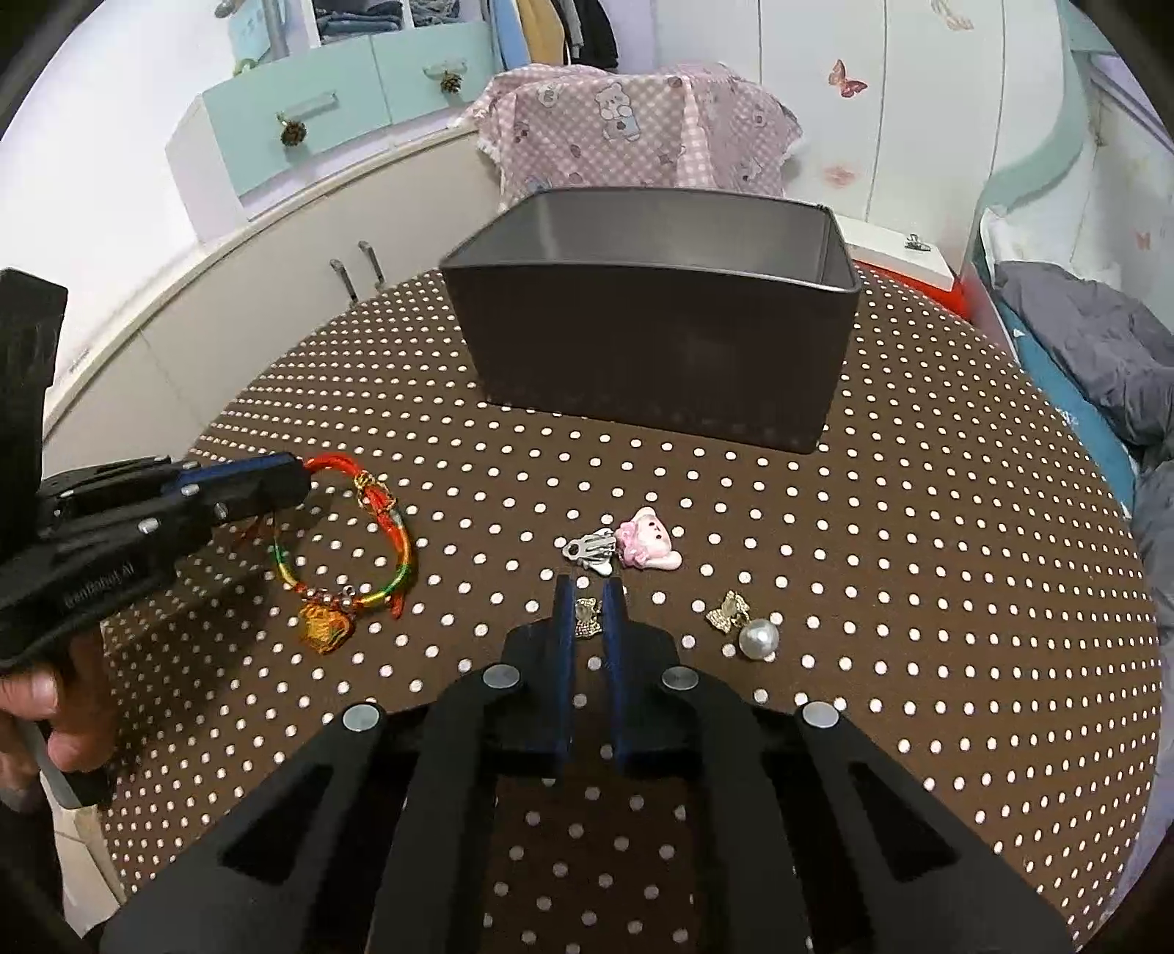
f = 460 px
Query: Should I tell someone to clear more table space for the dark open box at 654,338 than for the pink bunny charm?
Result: yes
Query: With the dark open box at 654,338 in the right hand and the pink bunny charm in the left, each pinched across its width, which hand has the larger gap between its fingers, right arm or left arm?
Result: right arm
